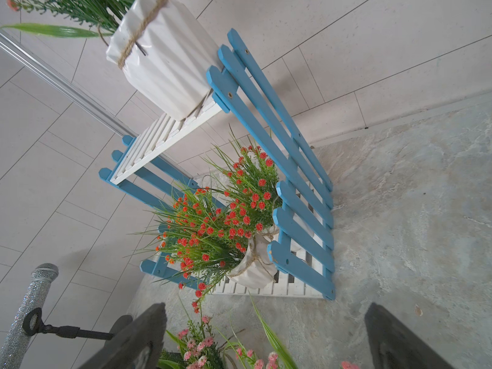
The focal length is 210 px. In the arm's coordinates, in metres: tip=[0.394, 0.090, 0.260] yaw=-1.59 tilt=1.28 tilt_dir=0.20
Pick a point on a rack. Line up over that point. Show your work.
Rack: pixel (267, 111)
Spot straight below the gripper: (389, 366)
Gap right in the picture ≈ -0.013 m
Gap up in the picture ≈ 0.224 m
Picture right, in the arm's axes = (cos(yaw), sin(yaw)) = (cos(-1.59), sin(-1.59)) = (-0.019, -1.000)
Picture up, in the arm's axes = (-sin(yaw), cos(yaw)) = (1.000, -0.019)
Move = gap right × picture right + gap up × picture up = -0.013 × (-0.019, -1.000) + 0.224 × (1.000, -0.019) = (0.224, 0.009) m
Target = tip + move = (0.394, 0.090) + (0.224, 0.009) = (0.618, 0.099) m
Length of the move = √(0.224² + 0.009²) = 0.224 m
Lined up before moving (within 0.02 m)? 0.224 ≥ 0.02, so no
